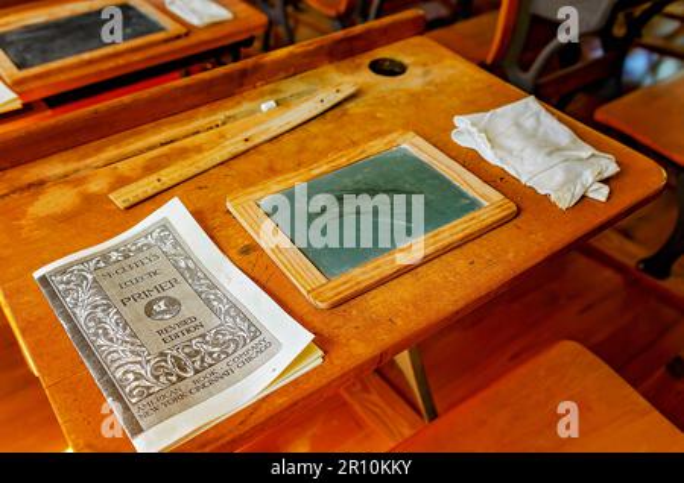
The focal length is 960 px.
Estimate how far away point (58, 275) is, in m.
0.787
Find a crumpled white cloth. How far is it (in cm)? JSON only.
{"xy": [537, 151], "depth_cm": 91.1}
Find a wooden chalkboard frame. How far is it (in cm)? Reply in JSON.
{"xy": [382, 263], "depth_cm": 79.8}
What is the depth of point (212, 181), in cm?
89.1
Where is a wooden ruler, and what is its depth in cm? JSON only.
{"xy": [234, 145], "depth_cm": 92.5}
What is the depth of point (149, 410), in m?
0.702
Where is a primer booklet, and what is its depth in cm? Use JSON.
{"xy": [174, 327], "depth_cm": 75.8}
